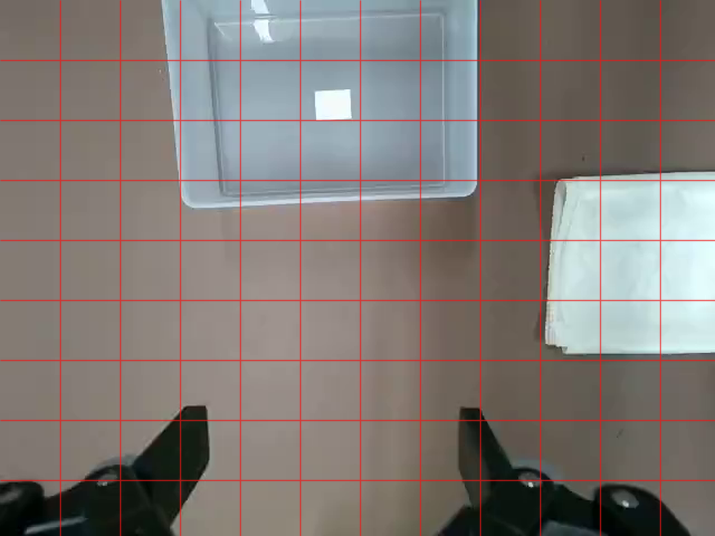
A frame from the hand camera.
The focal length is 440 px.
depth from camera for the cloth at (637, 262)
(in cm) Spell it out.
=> fifty-seven centimetres
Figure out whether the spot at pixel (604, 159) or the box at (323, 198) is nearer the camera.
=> the box at (323, 198)
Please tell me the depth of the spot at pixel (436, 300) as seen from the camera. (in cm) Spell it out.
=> fifty-nine centimetres
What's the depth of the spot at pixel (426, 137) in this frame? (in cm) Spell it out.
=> fifty-six centimetres
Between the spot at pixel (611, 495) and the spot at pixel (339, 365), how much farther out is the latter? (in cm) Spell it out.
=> fifty-one centimetres
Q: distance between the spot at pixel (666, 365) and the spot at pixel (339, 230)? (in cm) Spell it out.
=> fifty centimetres
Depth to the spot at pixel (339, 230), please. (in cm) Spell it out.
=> fifty-eight centimetres
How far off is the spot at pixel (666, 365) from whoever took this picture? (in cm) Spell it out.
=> sixty centimetres
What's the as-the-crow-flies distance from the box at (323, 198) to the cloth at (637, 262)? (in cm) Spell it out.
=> forty-two centimetres
